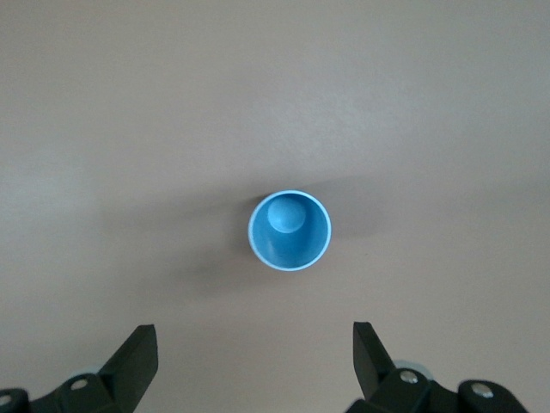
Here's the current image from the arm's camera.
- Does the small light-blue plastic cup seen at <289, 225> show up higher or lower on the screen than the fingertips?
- higher
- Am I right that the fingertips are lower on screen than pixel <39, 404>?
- nope
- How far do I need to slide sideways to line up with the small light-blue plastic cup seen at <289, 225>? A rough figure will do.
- 3 centimetres to the right
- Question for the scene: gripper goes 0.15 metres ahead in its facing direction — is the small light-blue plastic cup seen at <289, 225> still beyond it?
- yep
